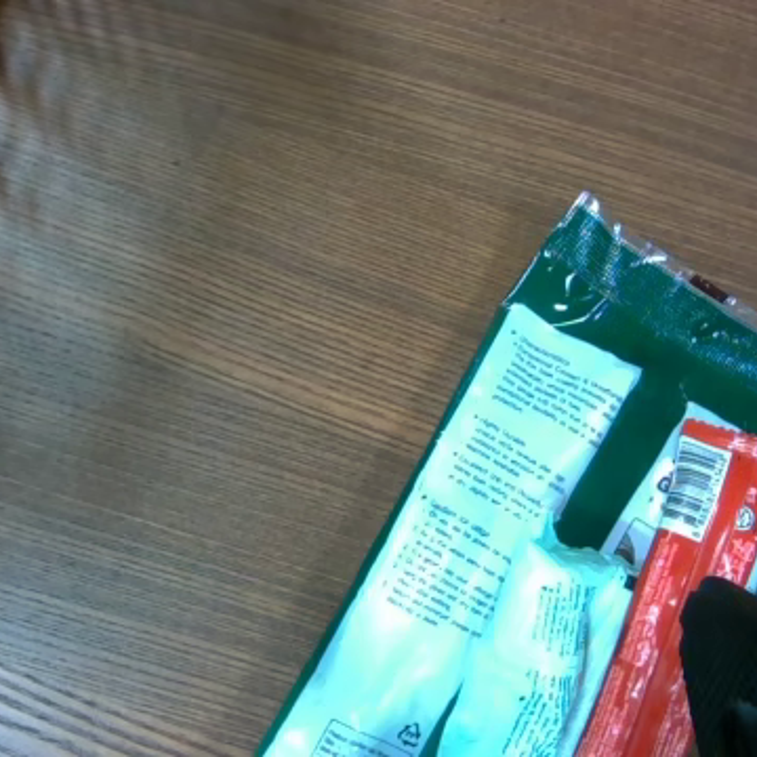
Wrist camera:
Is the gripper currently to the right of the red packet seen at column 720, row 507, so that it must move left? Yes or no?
no
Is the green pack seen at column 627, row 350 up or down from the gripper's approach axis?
down
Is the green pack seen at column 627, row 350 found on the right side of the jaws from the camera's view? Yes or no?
yes
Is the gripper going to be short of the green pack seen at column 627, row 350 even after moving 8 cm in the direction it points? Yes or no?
yes
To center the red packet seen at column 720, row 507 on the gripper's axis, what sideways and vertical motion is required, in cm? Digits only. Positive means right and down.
(13.6, 7.1)
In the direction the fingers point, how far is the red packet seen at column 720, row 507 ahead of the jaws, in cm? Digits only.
12.1
